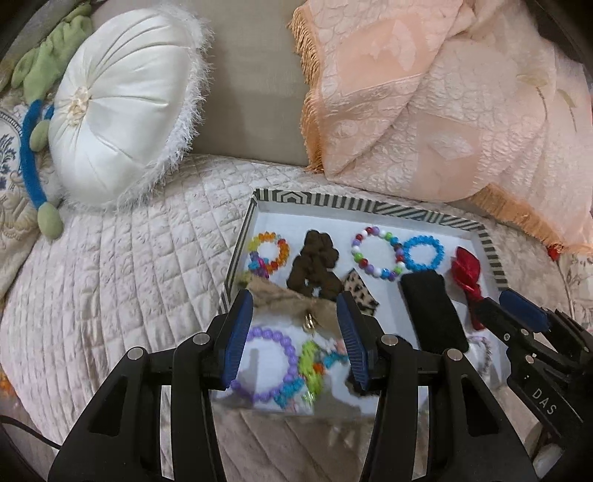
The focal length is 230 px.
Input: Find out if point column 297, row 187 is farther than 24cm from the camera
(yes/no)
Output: yes
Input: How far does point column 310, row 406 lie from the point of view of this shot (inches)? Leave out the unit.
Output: 6.2
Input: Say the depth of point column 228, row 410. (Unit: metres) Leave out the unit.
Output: 0.150
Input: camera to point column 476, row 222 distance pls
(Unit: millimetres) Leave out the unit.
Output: 250
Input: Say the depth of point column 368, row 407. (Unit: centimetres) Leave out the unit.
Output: 15.4
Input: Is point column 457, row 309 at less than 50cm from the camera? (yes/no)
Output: yes
